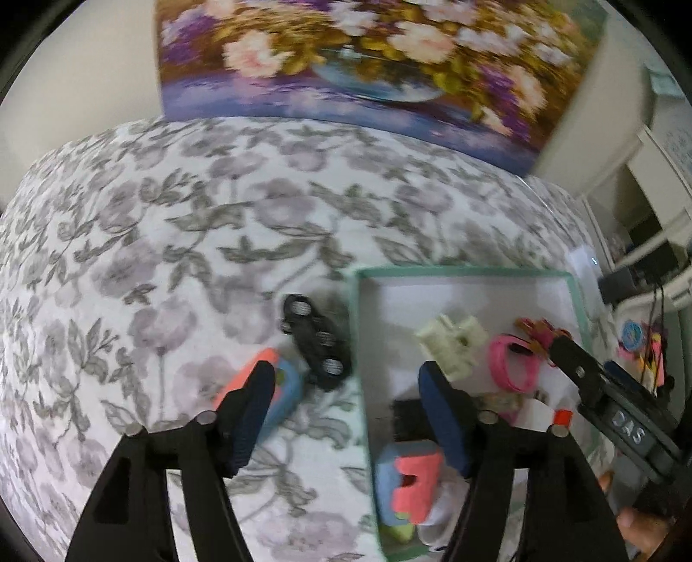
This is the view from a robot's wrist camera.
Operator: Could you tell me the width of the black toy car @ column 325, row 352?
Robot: 30mm
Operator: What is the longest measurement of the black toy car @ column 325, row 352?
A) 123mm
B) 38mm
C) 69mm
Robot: C)
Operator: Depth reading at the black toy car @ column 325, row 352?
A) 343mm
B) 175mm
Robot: B)
